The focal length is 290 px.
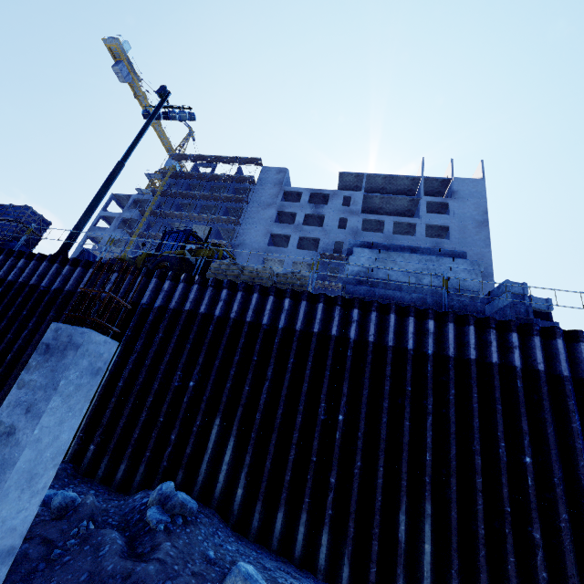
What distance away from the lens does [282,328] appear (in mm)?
8273

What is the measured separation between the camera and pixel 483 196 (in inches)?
1528

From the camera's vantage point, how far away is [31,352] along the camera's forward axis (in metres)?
8.92

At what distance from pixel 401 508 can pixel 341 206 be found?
3877 cm

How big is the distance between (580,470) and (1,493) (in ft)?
31.8

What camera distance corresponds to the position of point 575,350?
7.19m

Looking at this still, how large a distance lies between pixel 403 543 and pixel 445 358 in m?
4.08

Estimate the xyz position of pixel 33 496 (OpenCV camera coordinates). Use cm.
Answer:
(-303, 240, 342)

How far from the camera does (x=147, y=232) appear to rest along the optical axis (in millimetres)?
43031

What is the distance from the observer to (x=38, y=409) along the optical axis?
344cm

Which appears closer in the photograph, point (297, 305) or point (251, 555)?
point (251, 555)

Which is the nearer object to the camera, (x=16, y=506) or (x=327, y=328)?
(x=16, y=506)

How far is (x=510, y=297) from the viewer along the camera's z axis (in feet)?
27.7

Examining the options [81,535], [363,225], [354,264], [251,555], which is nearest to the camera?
[81,535]

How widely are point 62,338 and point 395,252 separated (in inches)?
355

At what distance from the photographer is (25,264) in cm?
1065

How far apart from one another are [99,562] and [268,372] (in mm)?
4502

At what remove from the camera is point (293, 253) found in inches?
1507

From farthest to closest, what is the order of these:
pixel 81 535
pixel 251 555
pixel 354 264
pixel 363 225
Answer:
pixel 363 225 > pixel 354 264 > pixel 251 555 > pixel 81 535

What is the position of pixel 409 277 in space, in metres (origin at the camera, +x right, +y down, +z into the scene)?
(3.56, -0.43, 8.88)

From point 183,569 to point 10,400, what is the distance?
11.2 feet

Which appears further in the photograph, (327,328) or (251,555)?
(327,328)

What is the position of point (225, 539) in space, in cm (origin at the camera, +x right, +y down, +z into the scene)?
(-127, 477, 562)
